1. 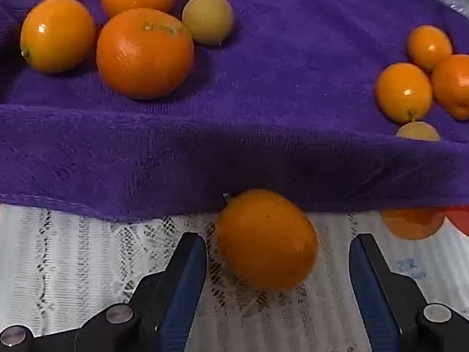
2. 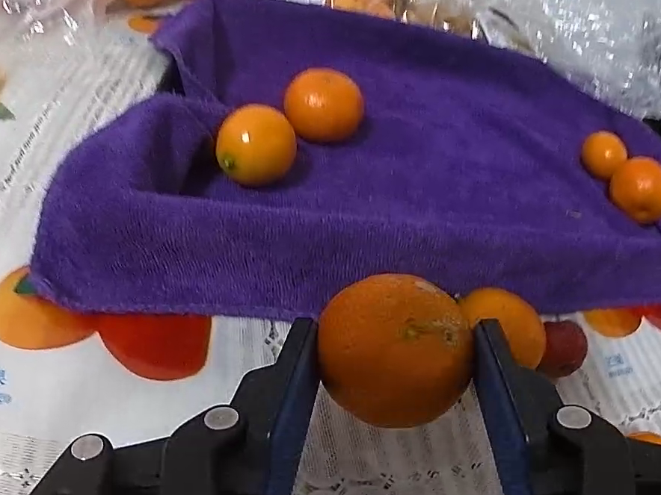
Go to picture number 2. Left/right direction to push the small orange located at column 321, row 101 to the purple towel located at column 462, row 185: right.
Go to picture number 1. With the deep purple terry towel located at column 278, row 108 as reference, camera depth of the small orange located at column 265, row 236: closer.
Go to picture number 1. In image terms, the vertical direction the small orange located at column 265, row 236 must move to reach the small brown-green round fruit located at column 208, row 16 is up.
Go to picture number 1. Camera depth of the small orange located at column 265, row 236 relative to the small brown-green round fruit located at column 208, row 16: closer.
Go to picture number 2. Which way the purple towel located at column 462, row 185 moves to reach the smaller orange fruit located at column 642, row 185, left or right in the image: right.
